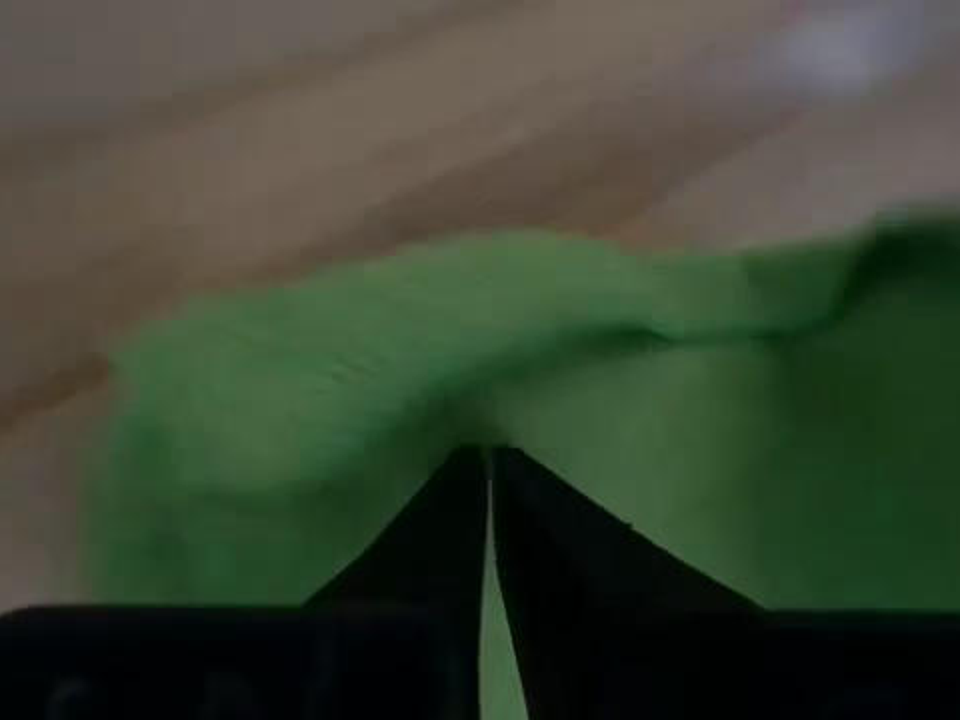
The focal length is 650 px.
side-to-side offset of the green towel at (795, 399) from fingertips
[cm] Answer: right by 7.2 cm
How much farther forward along the approach axis is the green towel than the fingertips in cm? Answer: 3.9 cm
